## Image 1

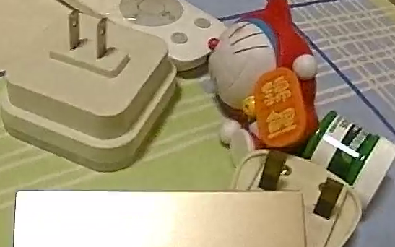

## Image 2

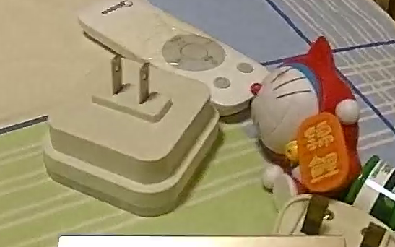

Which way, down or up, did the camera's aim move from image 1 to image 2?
Up.
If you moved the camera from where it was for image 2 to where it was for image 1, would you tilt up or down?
Down.
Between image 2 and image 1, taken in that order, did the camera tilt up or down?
Down.
